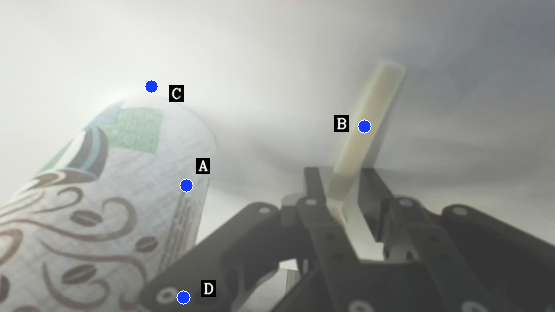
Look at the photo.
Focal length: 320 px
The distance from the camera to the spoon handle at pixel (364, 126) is 15.1 cm.
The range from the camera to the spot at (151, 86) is 15.3 cm.
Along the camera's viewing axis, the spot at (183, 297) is 8.1 cm out.
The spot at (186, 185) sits 13.1 cm from the camera.
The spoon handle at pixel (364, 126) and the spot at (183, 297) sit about 10.8 cm from each other.
